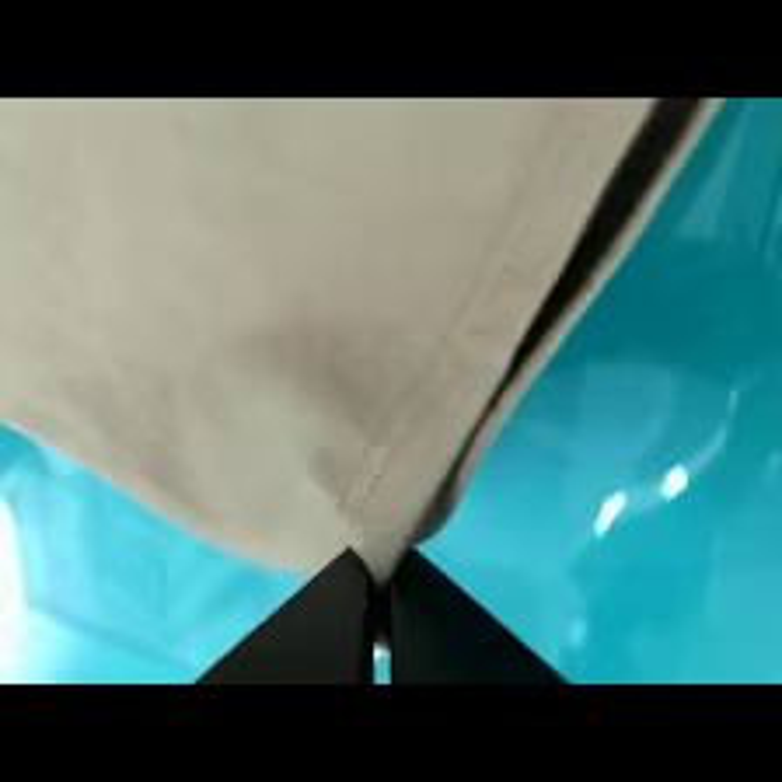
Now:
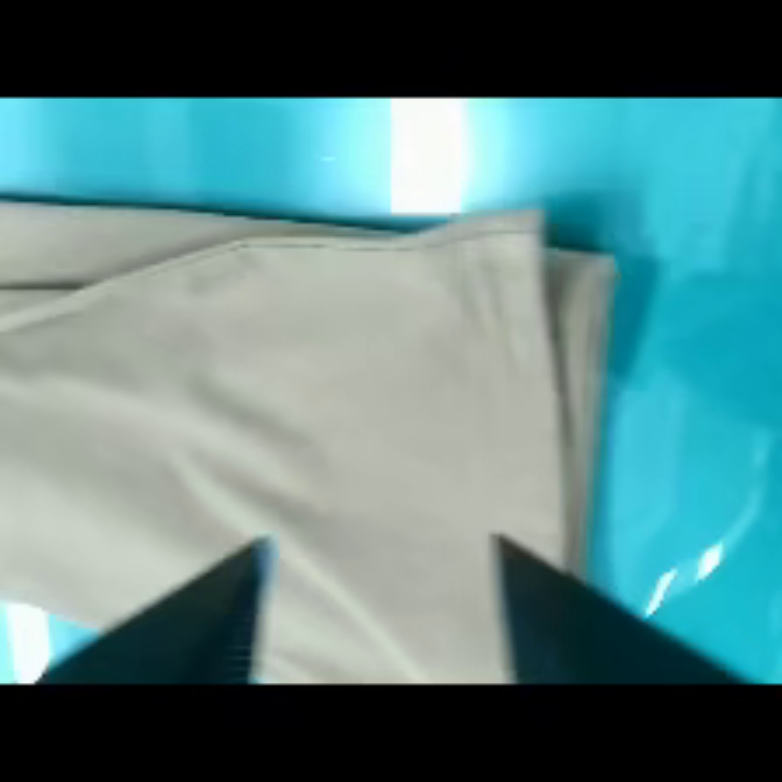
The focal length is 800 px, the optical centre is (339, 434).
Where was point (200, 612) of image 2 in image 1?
on the gripper
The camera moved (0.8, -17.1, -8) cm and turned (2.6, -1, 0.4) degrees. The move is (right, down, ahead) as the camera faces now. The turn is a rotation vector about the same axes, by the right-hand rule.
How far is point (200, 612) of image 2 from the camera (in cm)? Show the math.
In image 1: it moves with the camera, so can't triangulate
Depth by eye ≈ 12.8 cm
